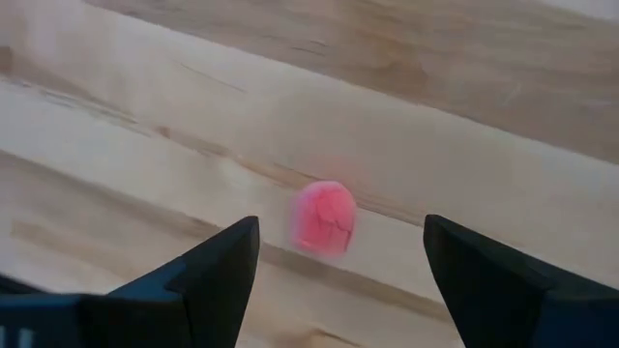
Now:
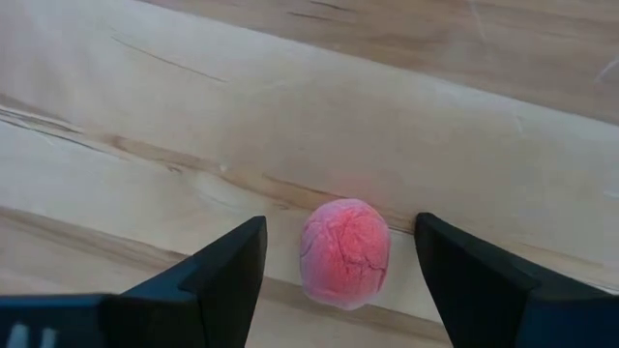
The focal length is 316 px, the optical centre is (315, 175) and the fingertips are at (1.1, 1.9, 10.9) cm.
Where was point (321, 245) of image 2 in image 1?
[304, 212]
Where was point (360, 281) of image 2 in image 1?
[329, 237]
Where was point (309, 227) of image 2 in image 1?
[297, 200]
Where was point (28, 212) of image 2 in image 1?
[92, 182]
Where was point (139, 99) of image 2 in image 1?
[183, 103]
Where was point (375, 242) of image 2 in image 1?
[345, 211]
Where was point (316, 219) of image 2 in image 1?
[303, 195]
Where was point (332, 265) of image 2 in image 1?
[309, 224]
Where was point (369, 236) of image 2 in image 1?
[341, 207]
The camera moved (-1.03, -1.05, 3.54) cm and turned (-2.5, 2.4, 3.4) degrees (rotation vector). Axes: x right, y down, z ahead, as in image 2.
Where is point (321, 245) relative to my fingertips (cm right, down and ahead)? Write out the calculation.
In image 1: (304, 212)
Lens distortion: small
Without the rotation = (304, 212) rotated by (2.5, -2.4, -3.4) degrees = (293, 199)
Disparity in y = 199 - 245 = -46 px
Pixels from centre = 199 - 175 = 24 px
Depth = (focal length * move down - pixels from centre * move ahead) / disparity = (316 * (-1.05) - 24 * 3.54) / (-46) = (-331.8 - 84.96) / (-46) = -416.76 / (-46) = 9.1 cm
Right of the camera = (x - centre x) * depth / focal length = (321 - 315) * 9.1 / 316 = 0.2 cm
Down from the camera = (y - centre y) * depth / focal length = (245 - 175) * 9.1 / 316 = 2.0 cm
Offset = (right, down, depth) - fingertips = (0.2, 2.0, 9.1) - (1.1, 1.9, 10.9) = (-0.9, 0.1, -1.8) cm
Would the fingertips close on that exact spot? yes
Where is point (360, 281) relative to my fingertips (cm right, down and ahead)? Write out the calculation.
In image 1: (329, 237)
Lens distortion: small
Without the rotation = (329, 237) rotated by (2.5, -2.4, -3.4) degrees = (319, 222)
Disparity in y = 222 - 281 = -59 px
Pixels from centre = 222 - 175 = 47 px
Depth = (focal length * move down - pixels from centre * move ahead) / disparity = (316 * (-1.05) - 47 * 3.54) / (-59) = (-331.8 - 166.38) / (-59) = -498.18 / (-59) = 8.4 cm
Right of the camera = (x - centre x) * depth / focal length = (360 - 315) * 8.4 / 316 = 1.2 cm
Down from the camera = (y - centre y) * depth / focal length = (281 - 175) * 8.4 / 316 = 2.8 cm
Offset = (right, down, depth) - fingertips = (1.2, 2.8, 8.4) - (1.1, 1.9, 10.9) = (0.1, 0.9, -2.5) cm
Would the fingertips close on that exact spot? maybe
